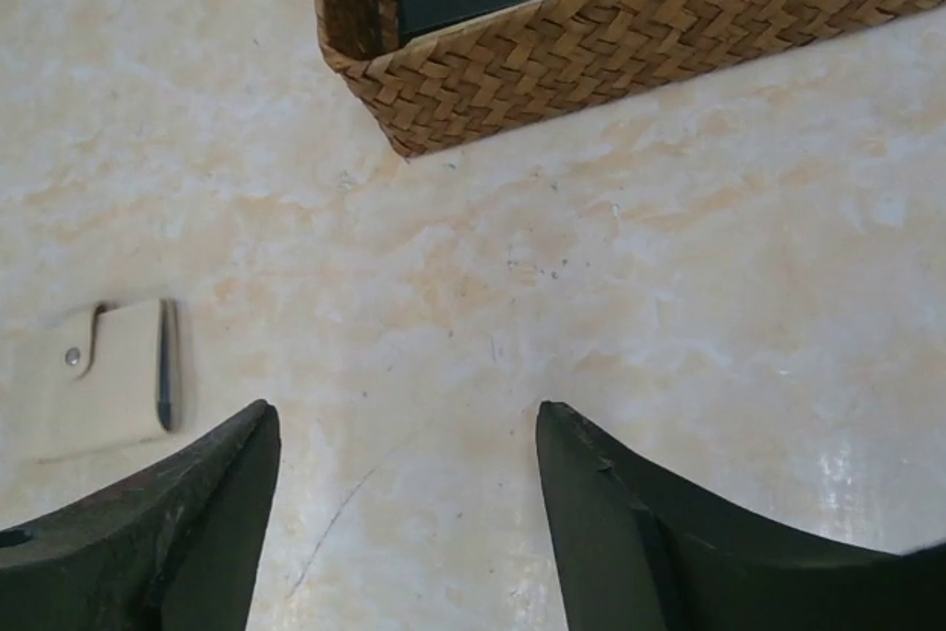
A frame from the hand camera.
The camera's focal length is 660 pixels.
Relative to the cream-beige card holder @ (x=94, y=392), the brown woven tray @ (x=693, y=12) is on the right in the image.
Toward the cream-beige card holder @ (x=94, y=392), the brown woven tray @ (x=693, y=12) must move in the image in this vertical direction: down.
